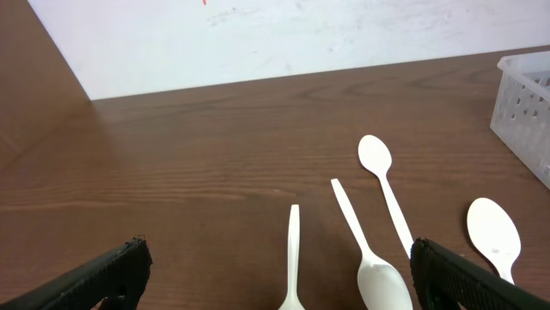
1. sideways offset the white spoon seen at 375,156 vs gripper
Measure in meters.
Right 0.123 metres.
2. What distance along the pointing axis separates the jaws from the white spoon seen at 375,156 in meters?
Around 0.242 metres.
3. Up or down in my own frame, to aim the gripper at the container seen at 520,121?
Down.
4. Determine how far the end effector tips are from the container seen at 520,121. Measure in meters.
Around 0.345 metres.
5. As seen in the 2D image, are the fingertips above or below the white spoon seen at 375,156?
Below.
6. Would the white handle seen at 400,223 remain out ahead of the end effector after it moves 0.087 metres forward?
Yes.
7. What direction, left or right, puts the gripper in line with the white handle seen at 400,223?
Right.
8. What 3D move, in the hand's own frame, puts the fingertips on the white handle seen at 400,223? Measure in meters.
Right 0.122 metres, down 0.109 metres, forward 0.147 metres.
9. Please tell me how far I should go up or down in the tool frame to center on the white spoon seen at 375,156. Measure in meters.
Down 0.082 metres.
